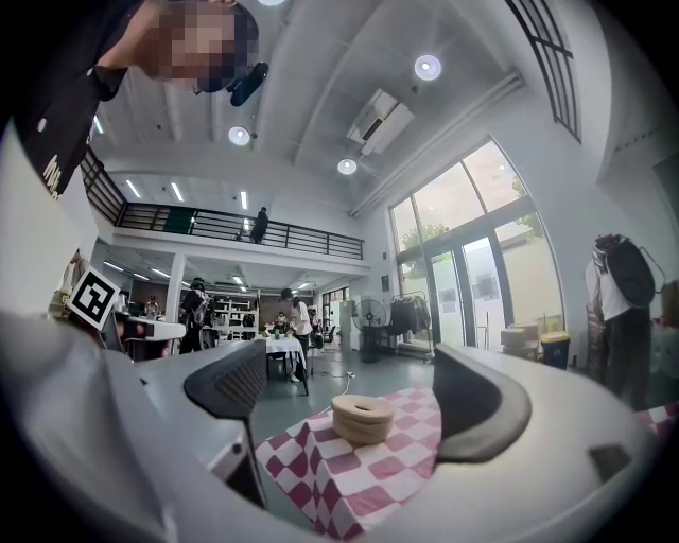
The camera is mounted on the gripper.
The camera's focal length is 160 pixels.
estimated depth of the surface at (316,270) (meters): 4.75
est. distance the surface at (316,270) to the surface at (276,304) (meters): 4.50
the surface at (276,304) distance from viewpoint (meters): 7.82
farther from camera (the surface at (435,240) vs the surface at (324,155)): surface at (324,155)
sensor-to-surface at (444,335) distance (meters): 3.08
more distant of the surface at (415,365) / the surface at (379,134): surface at (379,134)
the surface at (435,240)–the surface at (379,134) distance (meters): 2.99
